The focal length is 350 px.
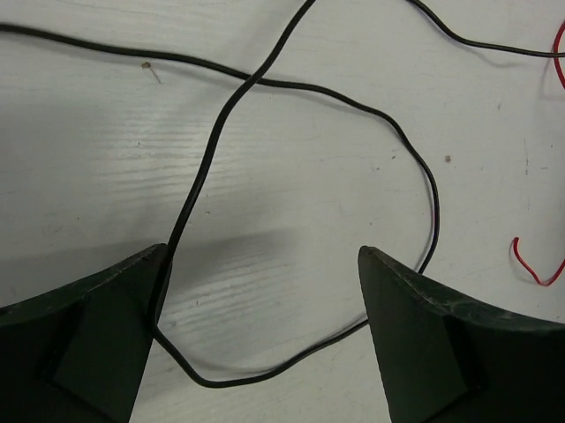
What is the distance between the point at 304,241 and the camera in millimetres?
195

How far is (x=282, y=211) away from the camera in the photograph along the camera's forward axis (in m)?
0.19

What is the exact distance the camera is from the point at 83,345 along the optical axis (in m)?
0.09

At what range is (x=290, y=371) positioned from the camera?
7.95 inches

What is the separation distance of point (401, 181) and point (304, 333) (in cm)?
11.6

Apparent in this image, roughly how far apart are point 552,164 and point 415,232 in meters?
0.20

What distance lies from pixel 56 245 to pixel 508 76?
32.9cm

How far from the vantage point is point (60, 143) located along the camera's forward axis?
0.13m

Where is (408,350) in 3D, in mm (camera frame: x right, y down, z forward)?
(37, 38, 96)

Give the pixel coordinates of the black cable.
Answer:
(252,79)

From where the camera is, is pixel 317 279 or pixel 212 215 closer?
pixel 212 215

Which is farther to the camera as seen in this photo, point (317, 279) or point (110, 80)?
point (317, 279)

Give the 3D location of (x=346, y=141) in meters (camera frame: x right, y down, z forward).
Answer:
(0.041, -0.043, 0.201)

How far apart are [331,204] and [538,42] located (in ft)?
0.82

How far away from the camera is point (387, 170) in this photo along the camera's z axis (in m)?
0.22

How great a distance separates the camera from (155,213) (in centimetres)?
15.3

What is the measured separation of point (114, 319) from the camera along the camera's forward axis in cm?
10.2

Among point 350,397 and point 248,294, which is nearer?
point 248,294
